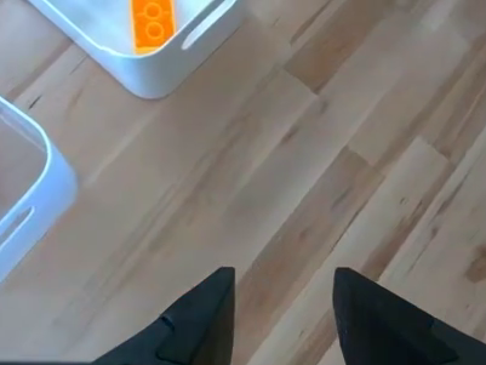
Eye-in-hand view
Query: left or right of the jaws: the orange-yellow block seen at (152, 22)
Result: left
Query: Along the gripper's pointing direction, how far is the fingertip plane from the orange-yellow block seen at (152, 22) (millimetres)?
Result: 228
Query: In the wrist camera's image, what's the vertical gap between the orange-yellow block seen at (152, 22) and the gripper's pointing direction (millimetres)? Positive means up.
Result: 95
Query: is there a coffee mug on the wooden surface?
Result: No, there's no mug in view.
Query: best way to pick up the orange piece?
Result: Grip opposite sides, lift straight up.
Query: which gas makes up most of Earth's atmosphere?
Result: Nitrogen
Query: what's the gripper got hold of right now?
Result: Nothing, the jaws are open and empty.
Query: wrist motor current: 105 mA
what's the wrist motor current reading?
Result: The wrist motor current is 105 mA.
